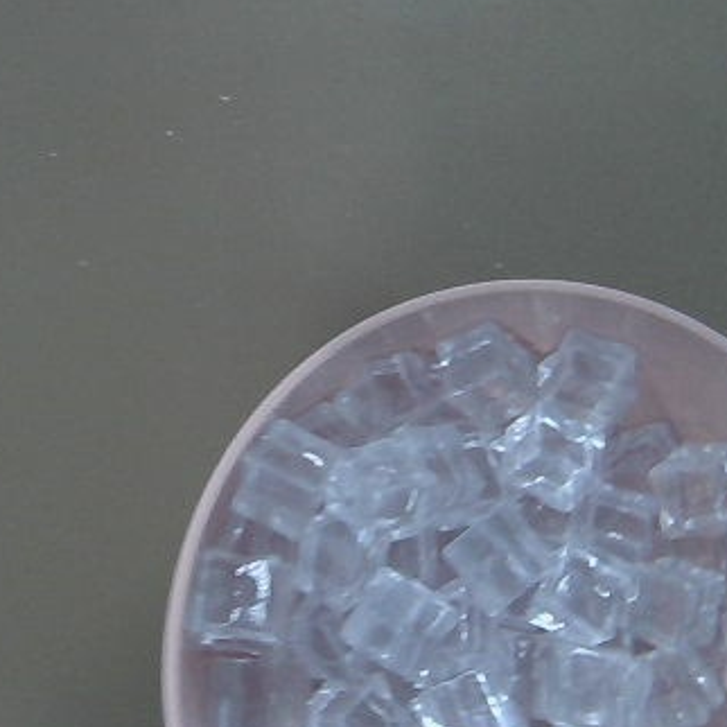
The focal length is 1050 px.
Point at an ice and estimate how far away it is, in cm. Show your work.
Position in the image: (698, 484)
Opposite edges: (698, 446), (706, 536)
Apparent size = √((706 - 698)² + (536 - 446)²) = 90 px
Real size ≈ 2.7 cm
Distance from the camera = focal length · real size / apparent size = 1050 · 2.7 / 90 = 31.5 cm
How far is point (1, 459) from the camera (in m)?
0.362
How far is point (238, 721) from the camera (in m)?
0.287
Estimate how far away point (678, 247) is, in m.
0.402
